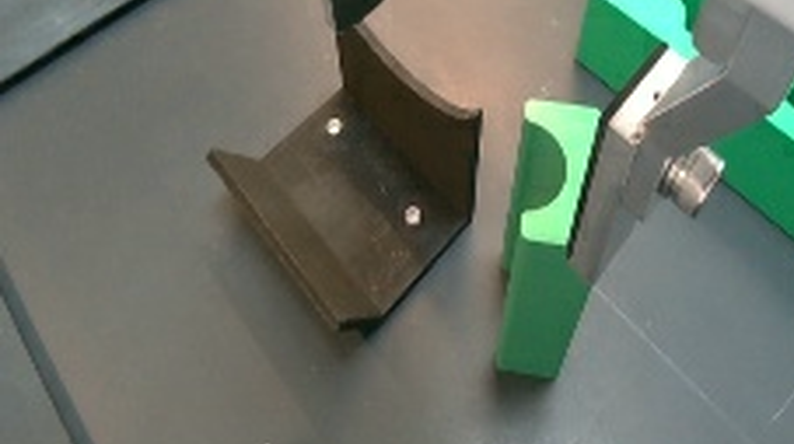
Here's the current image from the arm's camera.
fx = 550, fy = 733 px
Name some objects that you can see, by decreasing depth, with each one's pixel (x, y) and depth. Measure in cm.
- black metal bracket: [376, 183], 34.7 cm
- green plastic block: [543, 305], 25.1 cm

